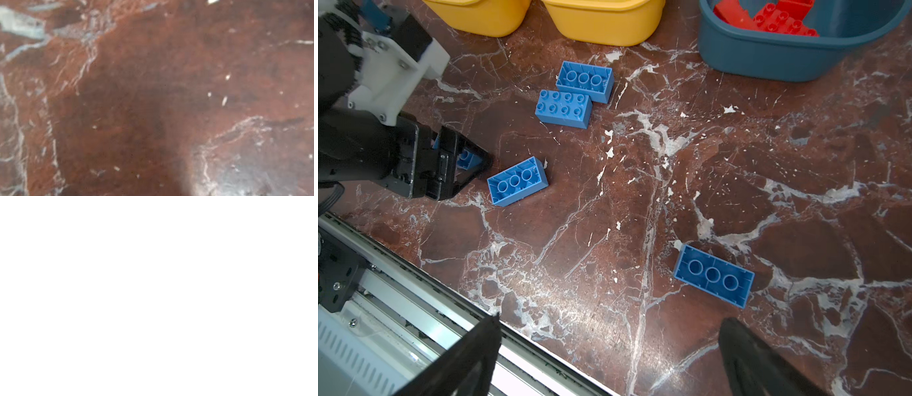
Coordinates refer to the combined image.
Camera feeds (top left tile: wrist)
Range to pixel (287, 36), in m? 0.100 m
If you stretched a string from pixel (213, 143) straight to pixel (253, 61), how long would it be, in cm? 2.9 cm
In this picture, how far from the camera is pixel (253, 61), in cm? 9.9 cm
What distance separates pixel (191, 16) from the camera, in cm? 9.3 cm
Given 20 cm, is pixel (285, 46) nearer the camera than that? Yes
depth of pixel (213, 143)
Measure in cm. 9.8 cm
